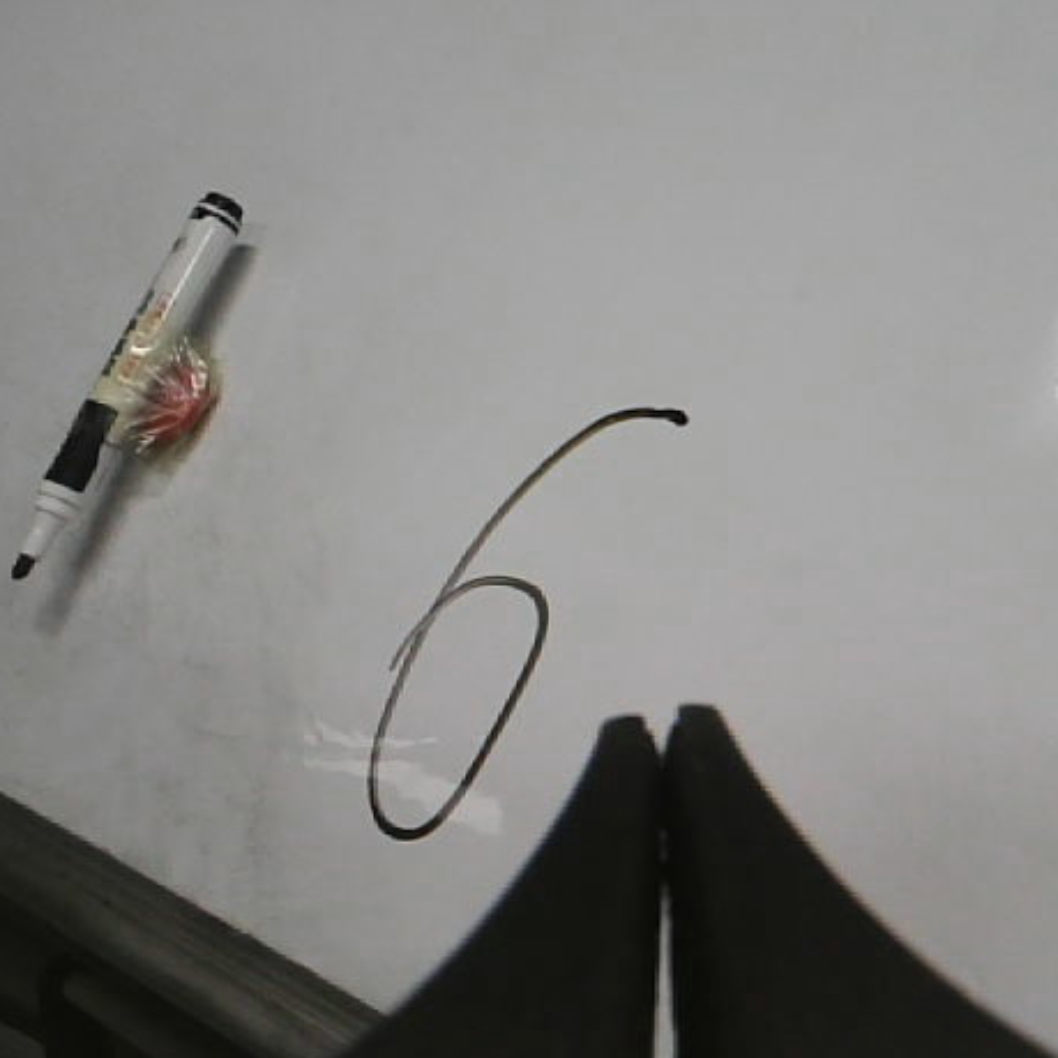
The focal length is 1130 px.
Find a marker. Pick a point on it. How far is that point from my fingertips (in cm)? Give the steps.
Where the fingertips would meet: at (670, 796), depth ≈ 11.7 cm
Marker: at (171, 305), depth ≈ 37.7 cm
Ahead = object depth - fingertip depth = 37.7 - 11.7 = 26.0 cm
Right of the fingertips ≈ -16.4 cm
Down from the fingertips ≈ -9.3 cm
Total distance = √(ahead² + right² + down²) = √(26.0² + (-16.4)² + (-9.3)²) = 32.1 cm
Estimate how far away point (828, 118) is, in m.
0.326
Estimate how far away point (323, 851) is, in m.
0.299
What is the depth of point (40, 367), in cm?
42.7
